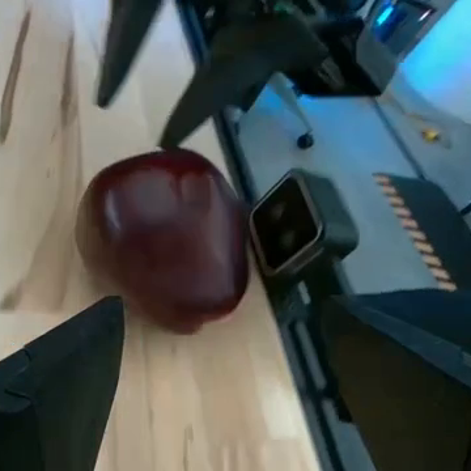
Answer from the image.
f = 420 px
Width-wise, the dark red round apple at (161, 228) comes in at 65 mm.
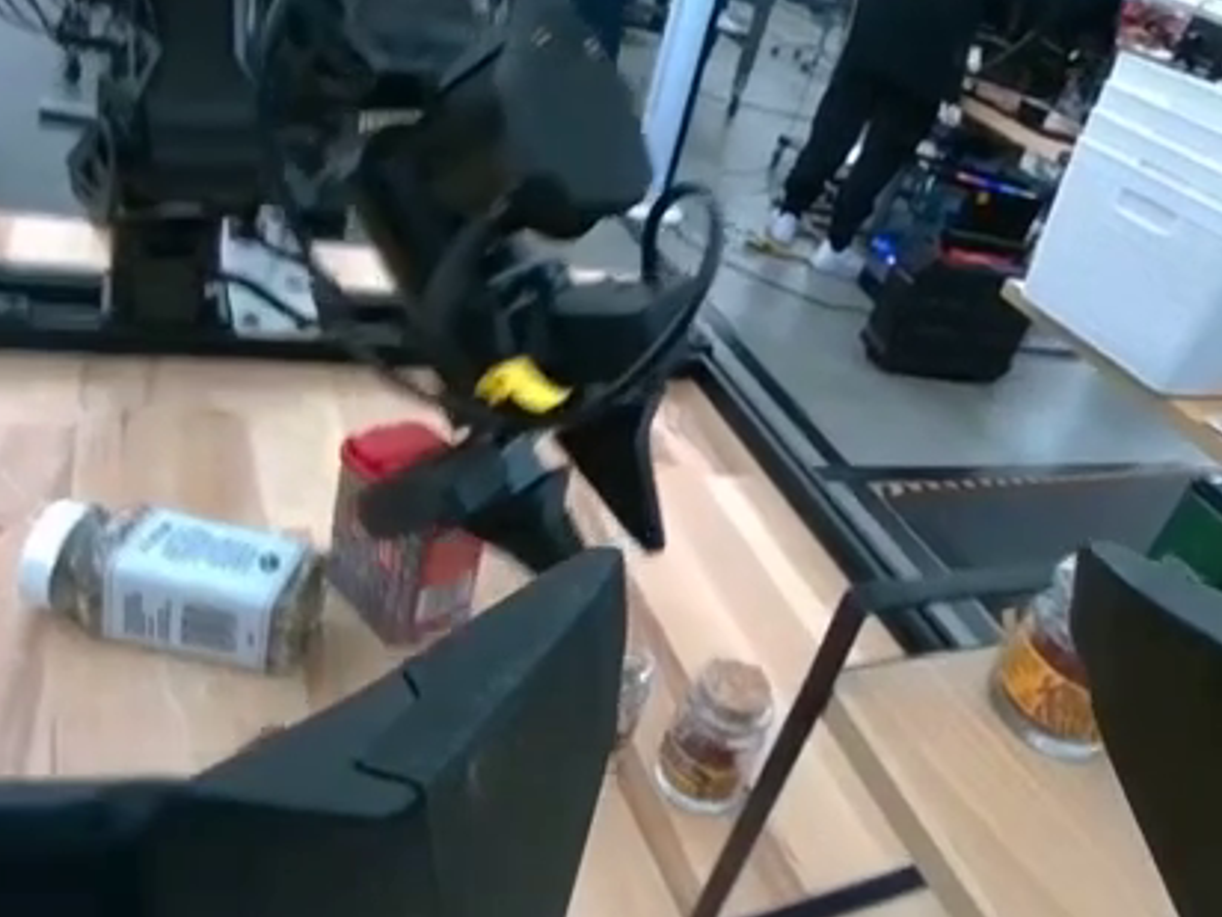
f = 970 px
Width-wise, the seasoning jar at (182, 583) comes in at 55 mm.
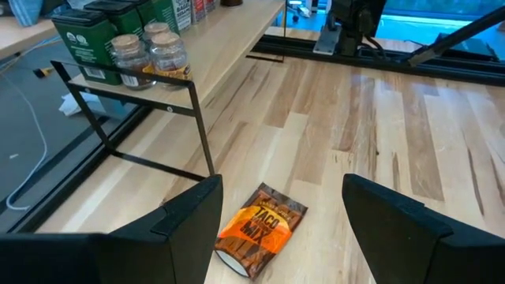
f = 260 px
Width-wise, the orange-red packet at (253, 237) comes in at 75 mm.
